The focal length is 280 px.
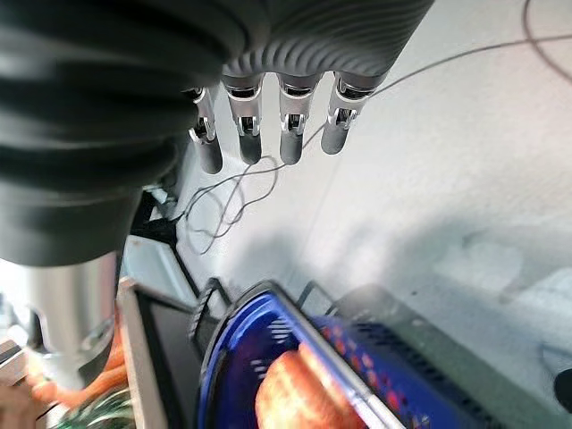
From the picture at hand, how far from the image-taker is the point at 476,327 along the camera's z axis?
1.770 feet

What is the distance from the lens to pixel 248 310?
0.460 meters

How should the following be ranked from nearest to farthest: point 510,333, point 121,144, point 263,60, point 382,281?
point 121,144
point 263,60
point 510,333
point 382,281

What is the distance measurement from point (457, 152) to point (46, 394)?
100.9 centimetres

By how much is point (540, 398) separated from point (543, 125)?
0.471 metres

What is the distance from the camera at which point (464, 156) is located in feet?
1.999

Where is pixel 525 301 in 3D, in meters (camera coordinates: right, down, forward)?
(0.448, 0.130, 0.499)

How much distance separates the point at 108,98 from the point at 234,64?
48 millimetres

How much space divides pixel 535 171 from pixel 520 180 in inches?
1.01

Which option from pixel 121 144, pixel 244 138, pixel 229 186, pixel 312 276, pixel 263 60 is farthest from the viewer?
pixel 229 186

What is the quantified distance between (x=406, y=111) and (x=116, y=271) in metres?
0.816

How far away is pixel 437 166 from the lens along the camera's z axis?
646mm

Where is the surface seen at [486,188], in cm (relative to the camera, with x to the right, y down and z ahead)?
(43.3, -7.7, 57.0)

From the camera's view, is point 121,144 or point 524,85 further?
point 524,85

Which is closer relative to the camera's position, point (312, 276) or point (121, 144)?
point (121, 144)

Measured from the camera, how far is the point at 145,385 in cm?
52.0

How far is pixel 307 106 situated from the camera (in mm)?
142

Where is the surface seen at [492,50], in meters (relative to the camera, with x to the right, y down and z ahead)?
(0.472, -0.370, 0.600)

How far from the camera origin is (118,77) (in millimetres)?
49

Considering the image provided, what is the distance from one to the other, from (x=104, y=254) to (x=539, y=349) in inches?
26.18

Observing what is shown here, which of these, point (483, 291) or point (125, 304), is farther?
point (125, 304)

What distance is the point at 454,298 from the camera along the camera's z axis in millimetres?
576

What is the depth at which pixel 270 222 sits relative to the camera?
107.6cm
